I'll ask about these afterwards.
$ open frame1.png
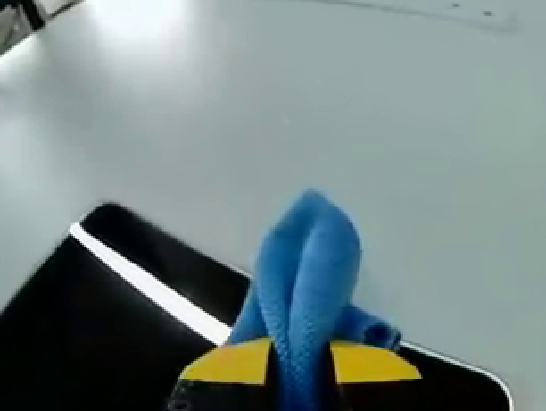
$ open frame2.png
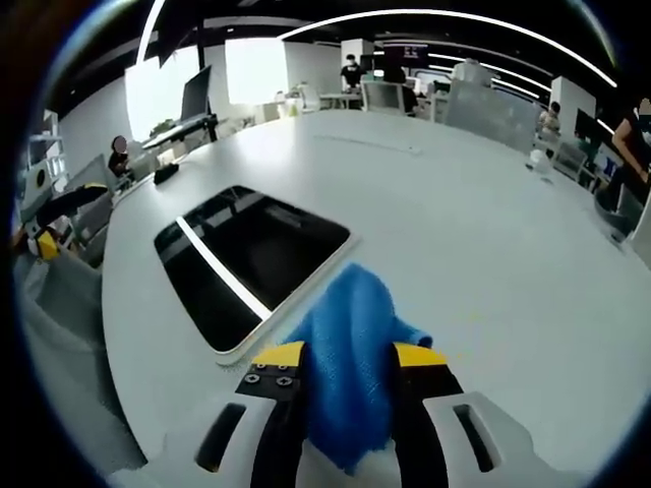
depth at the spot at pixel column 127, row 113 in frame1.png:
27.1cm.
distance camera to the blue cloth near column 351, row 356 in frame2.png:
9.4cm.
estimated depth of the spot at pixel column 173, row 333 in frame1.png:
14.6cm.
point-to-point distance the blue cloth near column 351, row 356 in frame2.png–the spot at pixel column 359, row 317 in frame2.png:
2.2cm.
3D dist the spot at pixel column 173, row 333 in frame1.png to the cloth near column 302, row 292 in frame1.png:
6.5cm.
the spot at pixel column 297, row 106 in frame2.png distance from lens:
317.3cm.
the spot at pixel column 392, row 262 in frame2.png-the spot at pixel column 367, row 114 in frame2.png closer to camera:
The spot at pixel column 392, row 262 in frame2.png.
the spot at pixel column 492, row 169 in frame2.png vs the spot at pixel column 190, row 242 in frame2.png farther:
The spot at pixel column 492, row 169 in frame2.png.
